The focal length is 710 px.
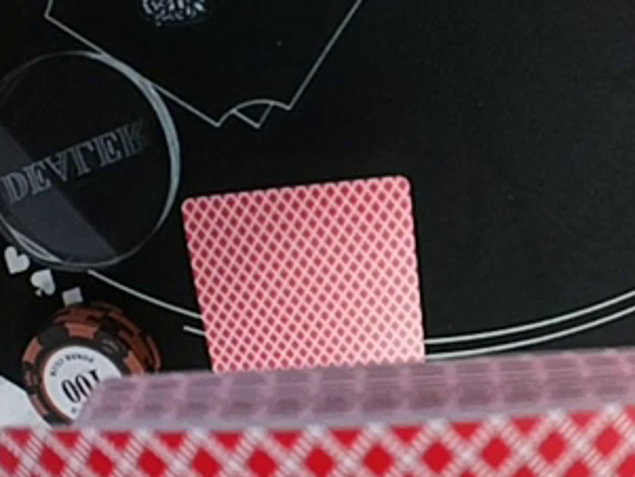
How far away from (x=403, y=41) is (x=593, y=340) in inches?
4.17

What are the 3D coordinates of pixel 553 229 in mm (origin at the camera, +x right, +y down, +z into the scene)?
(66, -3, 193)

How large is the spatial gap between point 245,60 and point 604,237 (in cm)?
11.2

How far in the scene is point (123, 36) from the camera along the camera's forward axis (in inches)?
7.21

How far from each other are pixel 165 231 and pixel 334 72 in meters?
0.064

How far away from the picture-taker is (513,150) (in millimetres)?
187

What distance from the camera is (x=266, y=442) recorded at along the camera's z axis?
4.6 cm

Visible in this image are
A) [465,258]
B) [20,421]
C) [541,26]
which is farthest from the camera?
[20,421]

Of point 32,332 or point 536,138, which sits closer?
point 536,138

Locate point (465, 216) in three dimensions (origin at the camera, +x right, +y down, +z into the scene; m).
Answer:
(0.041, -0.006, 0.193)

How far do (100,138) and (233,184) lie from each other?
0.126 ft

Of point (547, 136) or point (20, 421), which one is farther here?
point (20, 421)

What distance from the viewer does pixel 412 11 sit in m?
0.177

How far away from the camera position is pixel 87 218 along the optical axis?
0.626 feet

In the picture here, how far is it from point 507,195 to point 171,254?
0.096m

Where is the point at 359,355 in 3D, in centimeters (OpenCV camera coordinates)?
(1.2, 3.4, 20.7)

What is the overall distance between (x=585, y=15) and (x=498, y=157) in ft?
0.149

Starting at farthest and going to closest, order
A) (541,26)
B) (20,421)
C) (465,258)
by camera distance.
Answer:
(20,421) > (465,258) > (541,26)

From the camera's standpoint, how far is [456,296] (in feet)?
0.658

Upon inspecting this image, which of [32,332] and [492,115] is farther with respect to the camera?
[32,332]

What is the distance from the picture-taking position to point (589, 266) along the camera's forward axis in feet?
0.642

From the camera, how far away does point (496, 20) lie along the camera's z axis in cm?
17.6

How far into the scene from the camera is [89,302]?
20.6 centimetres
